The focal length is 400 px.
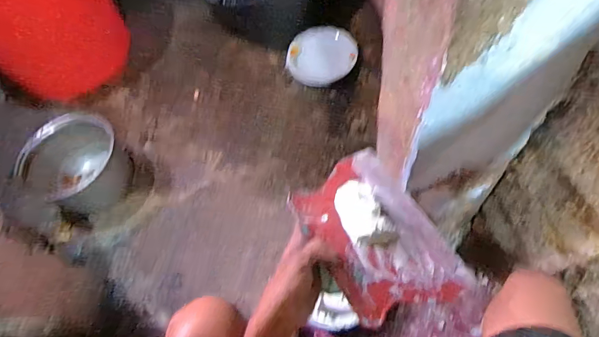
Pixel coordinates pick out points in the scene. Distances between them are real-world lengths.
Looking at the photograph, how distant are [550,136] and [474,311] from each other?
46.5cm

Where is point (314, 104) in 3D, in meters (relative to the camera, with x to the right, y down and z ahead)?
(0.050, -0.200, 1.250)

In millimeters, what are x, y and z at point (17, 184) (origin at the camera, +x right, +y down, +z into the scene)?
(-555, 33, 814)

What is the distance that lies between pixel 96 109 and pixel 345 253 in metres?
0.85

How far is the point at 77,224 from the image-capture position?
3.187ft

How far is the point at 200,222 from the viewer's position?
1.05 m

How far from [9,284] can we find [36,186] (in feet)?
0.88

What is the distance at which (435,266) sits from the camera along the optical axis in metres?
0.44

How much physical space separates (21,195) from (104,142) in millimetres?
252

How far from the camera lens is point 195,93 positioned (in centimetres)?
126.6

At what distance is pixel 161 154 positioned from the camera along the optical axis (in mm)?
1179

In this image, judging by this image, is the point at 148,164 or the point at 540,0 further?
the point at 148,164

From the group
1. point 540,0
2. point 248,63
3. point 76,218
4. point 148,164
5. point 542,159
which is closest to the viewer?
point 540,0

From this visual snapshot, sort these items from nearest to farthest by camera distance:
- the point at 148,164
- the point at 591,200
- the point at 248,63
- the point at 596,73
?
the point at 596,73, the point at 591,200, the point at 148,164, the point at 248,63

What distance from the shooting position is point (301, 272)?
1.324 feet

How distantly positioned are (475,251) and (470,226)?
0.06 meters

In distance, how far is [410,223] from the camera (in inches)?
18.60

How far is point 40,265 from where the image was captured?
79.3cm

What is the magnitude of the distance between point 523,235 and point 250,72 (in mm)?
930

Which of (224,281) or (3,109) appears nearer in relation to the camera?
(3,109)

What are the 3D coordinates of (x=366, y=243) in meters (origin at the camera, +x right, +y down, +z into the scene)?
(0.076, 0.085, 0.443)

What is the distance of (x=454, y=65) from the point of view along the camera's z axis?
1.194ft

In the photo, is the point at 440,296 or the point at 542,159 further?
the point at 542,159
